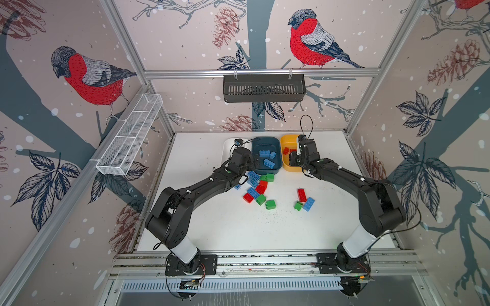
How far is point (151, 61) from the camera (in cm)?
92.0
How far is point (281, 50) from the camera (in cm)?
89.5
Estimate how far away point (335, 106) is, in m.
1.146
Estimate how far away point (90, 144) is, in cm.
66.4
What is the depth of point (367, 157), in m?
1.073
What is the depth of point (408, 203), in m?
0.794
